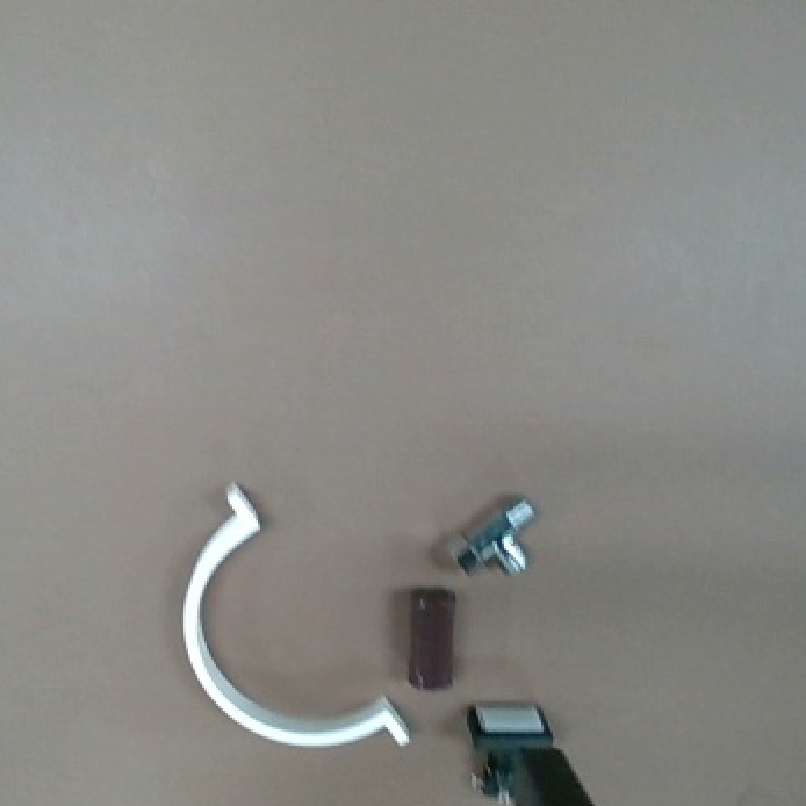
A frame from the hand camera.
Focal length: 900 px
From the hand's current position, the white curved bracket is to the right.
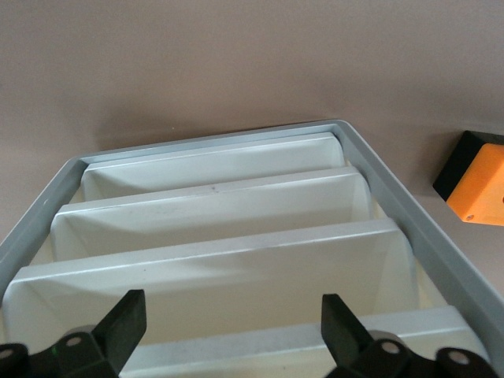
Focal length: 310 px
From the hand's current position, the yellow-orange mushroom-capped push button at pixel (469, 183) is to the right.
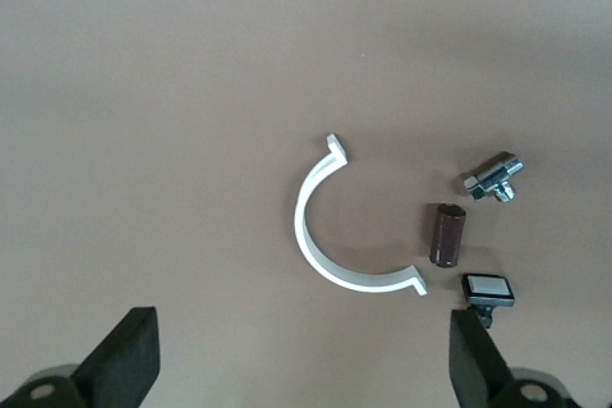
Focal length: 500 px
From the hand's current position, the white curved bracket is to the right.
